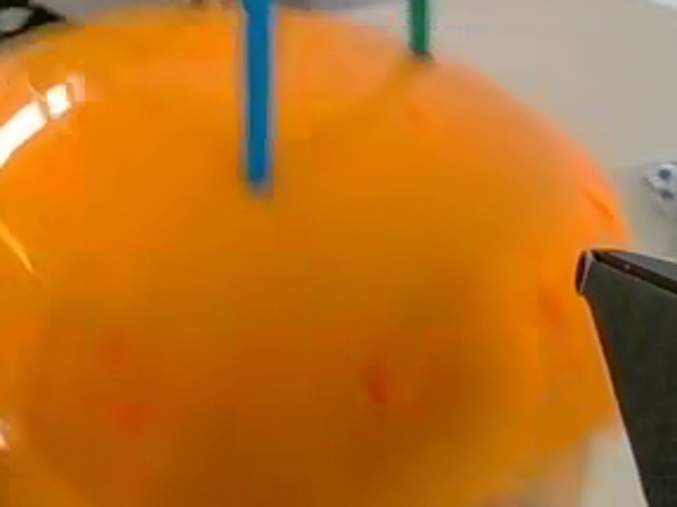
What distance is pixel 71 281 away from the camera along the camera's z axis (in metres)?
0.121

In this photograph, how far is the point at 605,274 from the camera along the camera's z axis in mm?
107

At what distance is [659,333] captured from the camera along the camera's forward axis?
95 mm

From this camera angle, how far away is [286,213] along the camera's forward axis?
12.7 centimetres

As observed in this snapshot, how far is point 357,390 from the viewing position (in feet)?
0.388

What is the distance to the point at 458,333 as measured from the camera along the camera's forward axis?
122 mm

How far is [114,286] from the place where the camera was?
12.1cm
